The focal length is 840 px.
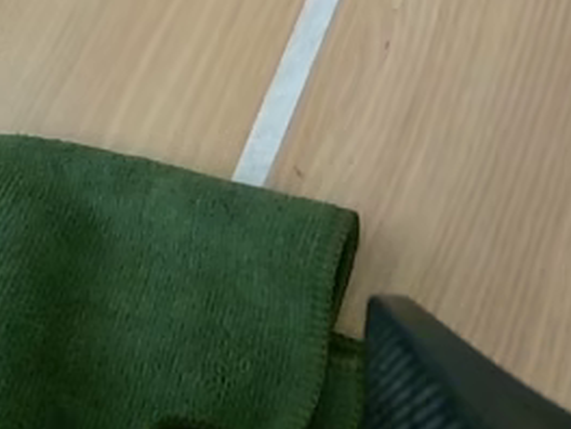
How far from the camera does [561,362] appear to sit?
0.261 metres

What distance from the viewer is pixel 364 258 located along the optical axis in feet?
0.920

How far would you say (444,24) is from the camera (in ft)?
0.982

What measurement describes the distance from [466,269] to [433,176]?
0.033m

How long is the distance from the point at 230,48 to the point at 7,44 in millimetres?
95

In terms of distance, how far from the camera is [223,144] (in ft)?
0.988

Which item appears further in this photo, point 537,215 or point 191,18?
point 191,18

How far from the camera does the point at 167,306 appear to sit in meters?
0.273

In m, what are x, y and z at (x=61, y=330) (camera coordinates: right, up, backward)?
(-0.073, -0.037, -0.276)

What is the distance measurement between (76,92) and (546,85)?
0.172 meters

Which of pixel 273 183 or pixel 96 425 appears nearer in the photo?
pixel 96 425

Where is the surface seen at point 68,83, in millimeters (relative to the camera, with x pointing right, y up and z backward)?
(-85, 51, -321)

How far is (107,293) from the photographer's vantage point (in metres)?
0.279

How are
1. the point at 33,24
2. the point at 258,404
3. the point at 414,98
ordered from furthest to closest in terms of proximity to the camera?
1. the point at 33,24
2. the point at 414,98
3. the point at 258,404

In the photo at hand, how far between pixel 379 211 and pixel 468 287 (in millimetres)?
37

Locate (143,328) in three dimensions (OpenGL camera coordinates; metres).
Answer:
(-0.046, -0.036, -0.272)

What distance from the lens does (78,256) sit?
28.4 cm

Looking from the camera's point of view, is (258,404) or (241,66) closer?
(258,404)

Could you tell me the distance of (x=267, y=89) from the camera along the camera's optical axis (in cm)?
30.5

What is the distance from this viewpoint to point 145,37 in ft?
1.052

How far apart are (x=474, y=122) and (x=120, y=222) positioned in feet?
0.410

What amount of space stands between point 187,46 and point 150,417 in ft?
0.448

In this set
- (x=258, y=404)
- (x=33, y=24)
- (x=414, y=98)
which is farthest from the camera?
(x=33, y=24)
